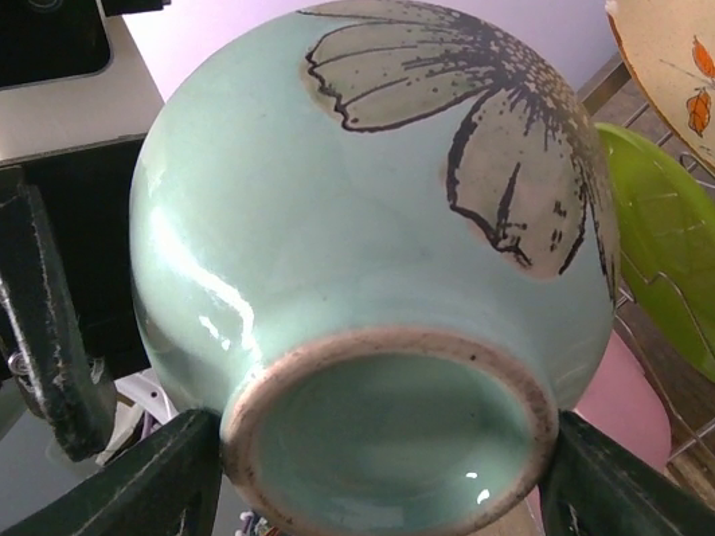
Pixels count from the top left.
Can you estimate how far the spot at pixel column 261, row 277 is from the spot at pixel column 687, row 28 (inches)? 11.8 inches
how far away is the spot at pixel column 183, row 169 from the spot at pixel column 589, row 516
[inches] 3.3 inches
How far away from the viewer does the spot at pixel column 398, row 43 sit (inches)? 3.7 inches
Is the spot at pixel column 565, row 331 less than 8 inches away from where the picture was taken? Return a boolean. true
